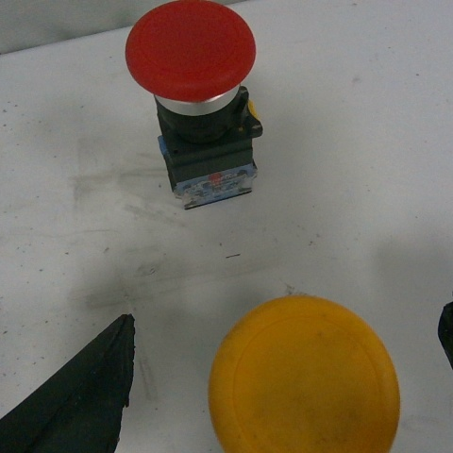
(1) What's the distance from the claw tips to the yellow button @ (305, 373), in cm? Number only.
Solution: 2.8
